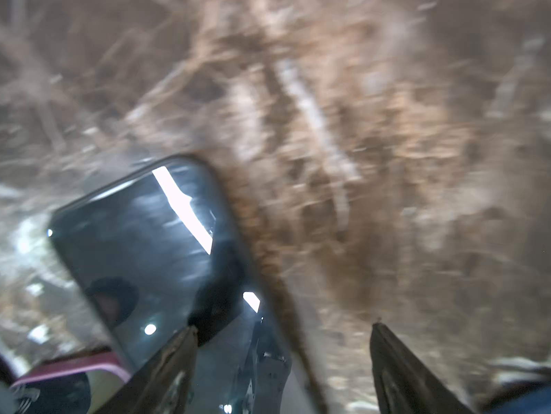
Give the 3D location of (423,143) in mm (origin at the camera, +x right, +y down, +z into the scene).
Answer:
(53, -21, 81)

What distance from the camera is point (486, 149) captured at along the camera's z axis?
7.9 cm

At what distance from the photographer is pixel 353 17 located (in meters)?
0.07

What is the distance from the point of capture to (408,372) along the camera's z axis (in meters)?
0.07

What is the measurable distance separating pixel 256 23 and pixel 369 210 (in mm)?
74

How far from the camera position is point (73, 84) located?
88 mm

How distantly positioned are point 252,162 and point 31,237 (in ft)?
0.35

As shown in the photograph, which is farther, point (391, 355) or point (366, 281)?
point (366, 281)

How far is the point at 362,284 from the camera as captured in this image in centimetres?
9.7

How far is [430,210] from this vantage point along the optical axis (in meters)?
0.09

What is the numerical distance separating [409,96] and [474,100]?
2.1 centimetres

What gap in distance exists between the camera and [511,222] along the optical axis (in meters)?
0.08

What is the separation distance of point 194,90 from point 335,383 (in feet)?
0.44

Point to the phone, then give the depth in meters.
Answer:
(137, 243), 0.094 meters

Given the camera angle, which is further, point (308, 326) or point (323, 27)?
point (308, 326)

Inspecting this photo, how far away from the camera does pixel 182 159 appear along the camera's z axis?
0.296 feet

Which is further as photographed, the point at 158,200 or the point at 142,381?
the point at 158,200

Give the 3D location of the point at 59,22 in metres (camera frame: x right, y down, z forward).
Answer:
(-0.076, -0.061, 0.084)
